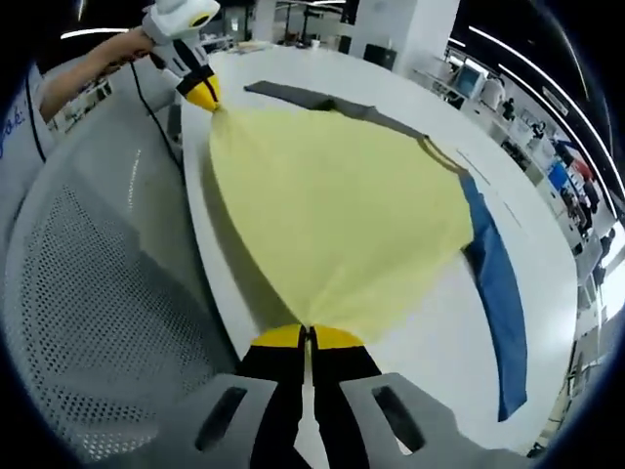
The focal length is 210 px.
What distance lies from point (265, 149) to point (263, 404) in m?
0.27

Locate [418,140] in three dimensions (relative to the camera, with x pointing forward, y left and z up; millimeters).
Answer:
(363, -234, 204)

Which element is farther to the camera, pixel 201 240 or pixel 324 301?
pixel 201 240

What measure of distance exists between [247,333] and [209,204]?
0.480 ft

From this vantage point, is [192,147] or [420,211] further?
[192,147]

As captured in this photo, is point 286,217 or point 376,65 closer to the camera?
point 286,217

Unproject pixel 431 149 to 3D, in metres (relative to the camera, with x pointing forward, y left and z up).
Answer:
(0.350, -0.255, 0.181)

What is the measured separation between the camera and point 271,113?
330 millimetres

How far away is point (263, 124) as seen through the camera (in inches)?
11.81

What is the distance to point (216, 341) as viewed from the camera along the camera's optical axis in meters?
0.15

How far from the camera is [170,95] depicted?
970 millimetres

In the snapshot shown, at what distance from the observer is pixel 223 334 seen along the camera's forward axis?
0.15 metres

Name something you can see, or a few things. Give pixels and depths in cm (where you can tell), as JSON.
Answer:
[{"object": "blue strip", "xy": [498, 283]}, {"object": "counter", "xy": [430, 322], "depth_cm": 16.7}, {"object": "yellow garment", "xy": [332, 205], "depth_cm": 22.3}]

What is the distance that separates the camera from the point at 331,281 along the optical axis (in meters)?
0.17

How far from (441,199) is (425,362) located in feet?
0.75

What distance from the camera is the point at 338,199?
0.752 ft

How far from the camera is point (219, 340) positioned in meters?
0.15

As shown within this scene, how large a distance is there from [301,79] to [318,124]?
13.76 inches
